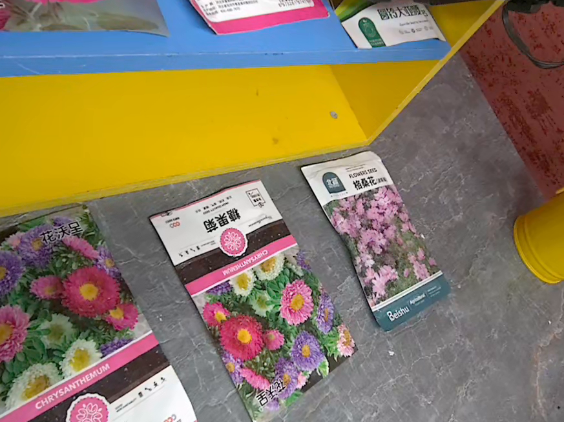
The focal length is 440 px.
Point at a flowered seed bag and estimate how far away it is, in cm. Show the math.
Location: (402, 279)
Edges: (341, 158), (417, 312)
Apparent size = sqrt((417 - 341)^2 + (312 - 158)^2) = 172 px
Physical size ≈ 16.8 cm
Distance = focal length * physical size / apparent size = 440 * 16.8 / 172 = 43.0 cm
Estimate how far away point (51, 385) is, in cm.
27.1
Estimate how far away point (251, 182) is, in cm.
40.7
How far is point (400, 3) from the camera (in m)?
0.363
